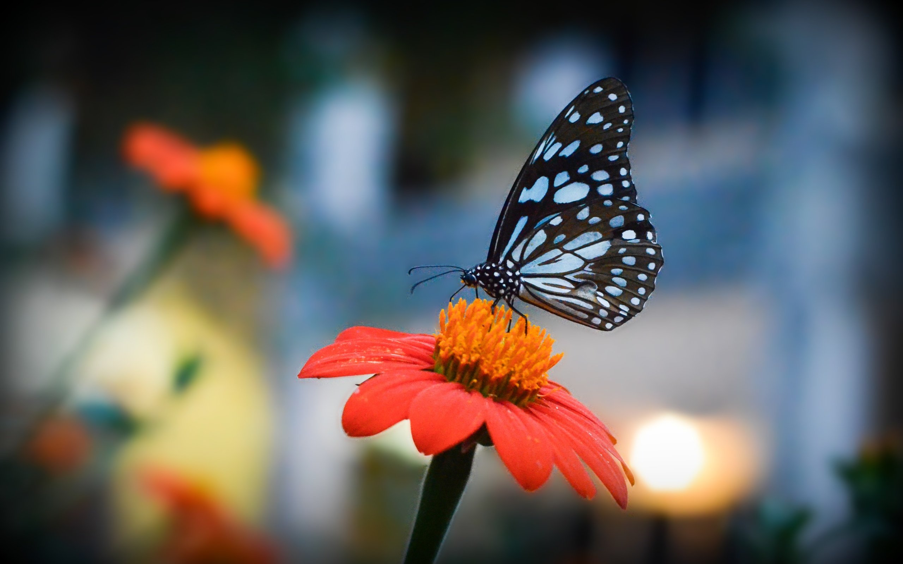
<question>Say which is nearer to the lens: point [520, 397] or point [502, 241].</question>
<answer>The nearer to the camera, of point [520, 397] and point [502, 241], is point [520, 397].</answer>
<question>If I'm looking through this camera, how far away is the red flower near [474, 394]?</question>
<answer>The red flower near [474, 394] is at a depth of 18.4 centimeters.</answer>
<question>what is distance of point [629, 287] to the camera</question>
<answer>Along the camera's viewing axis, point [629, 287] is 23.1 centimeters out.</answer>
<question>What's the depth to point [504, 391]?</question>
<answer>The z-distance from the camera to point [504, 391] is 18.9 centimeters.</answer>
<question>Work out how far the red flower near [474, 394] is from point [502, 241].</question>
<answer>Between the red flower near [474, 394] and point [502, 241], the distance is 5.3 centimeters.</answer>
